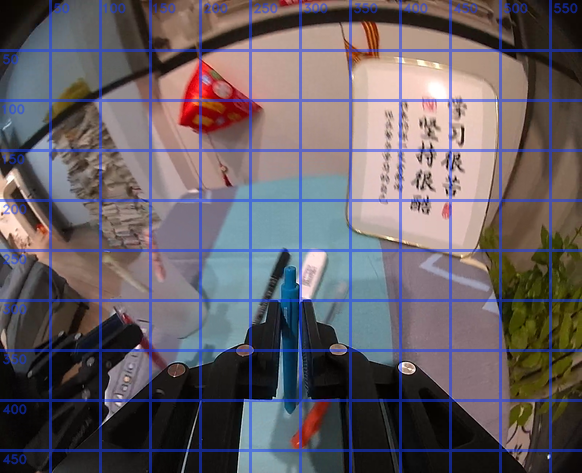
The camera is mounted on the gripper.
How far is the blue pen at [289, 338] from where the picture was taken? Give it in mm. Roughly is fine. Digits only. 121
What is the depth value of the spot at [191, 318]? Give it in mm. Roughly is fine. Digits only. 243
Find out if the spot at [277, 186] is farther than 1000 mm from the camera No.
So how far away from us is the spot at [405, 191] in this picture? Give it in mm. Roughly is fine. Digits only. 247
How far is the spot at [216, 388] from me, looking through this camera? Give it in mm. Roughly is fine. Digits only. 57
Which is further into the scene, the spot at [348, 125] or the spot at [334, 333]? spot at [348, 125]
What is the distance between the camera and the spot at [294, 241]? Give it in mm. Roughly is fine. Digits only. 320
